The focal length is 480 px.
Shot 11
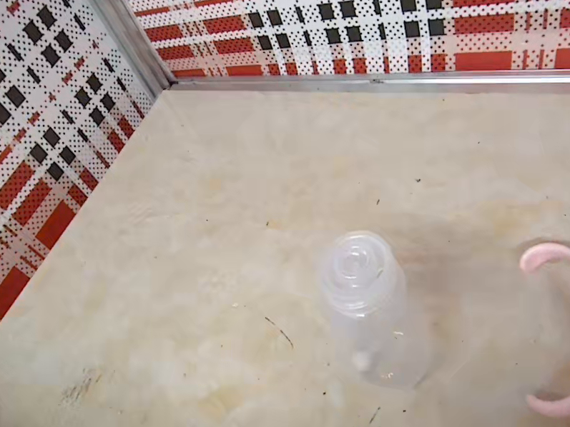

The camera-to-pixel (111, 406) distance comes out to 48 cm.
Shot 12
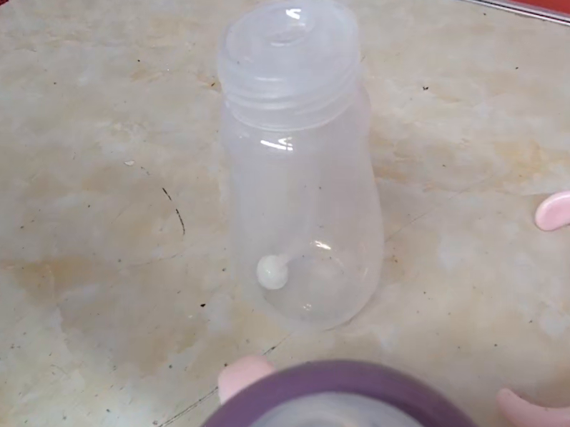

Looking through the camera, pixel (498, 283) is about 27 cm away.
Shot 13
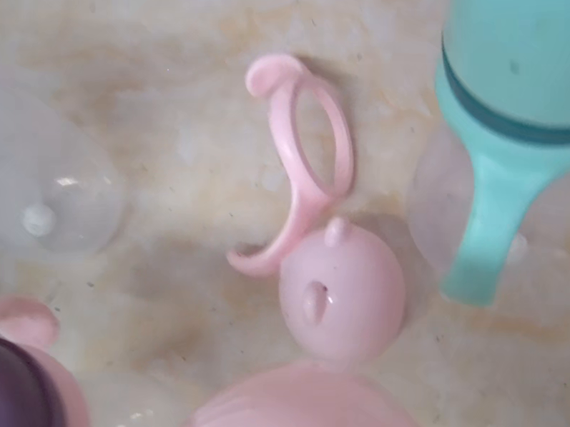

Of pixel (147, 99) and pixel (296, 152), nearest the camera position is pixel (296, 152).
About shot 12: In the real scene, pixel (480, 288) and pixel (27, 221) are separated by 30 cm, point to point.
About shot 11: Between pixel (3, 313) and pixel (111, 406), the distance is 31 cm.
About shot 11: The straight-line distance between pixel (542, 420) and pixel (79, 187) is 70 cm.
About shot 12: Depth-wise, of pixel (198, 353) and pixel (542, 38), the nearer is pixel (198, 353).
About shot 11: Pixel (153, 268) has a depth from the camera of 58 cm.
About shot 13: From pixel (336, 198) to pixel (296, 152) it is 5 cm.
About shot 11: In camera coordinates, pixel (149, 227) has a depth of 63 cm.
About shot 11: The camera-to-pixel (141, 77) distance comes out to 87 cm.
